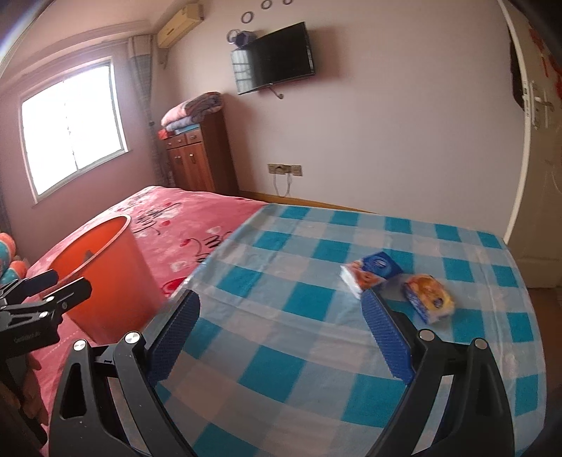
**Question:** What is the depth value of point x=333, y=198? Answer in feet.
**Answer:** Depth: 5.4 feet.

**Question:** What is the depth value of point x=203, y=321? Answer in feet.
**Answer:** Depth: 0.9 feet.

**Question:** What is the depth value of point x=262, y=192? Answer in feet.
**Answer:** Depth: 6.8 feet.

**Question:** What is the depth value of point x=311, y=107? Answer in feet.
**Answer:** Depth: 4.4 feet.

**Question:** What is the depth value of point x=384, y=287? Answer in feet.
**Answer:** Depth: 0.9 feet.

**Question:** What is the depth value of point x=228, y=246? Answer in feet.
**Answer:** Depth: 1.3 feet.

**Question:** Estimate how far from the lens point x=227, y=128 is. Answer in feet.
**Answer:** I'd say 6.2 feet.

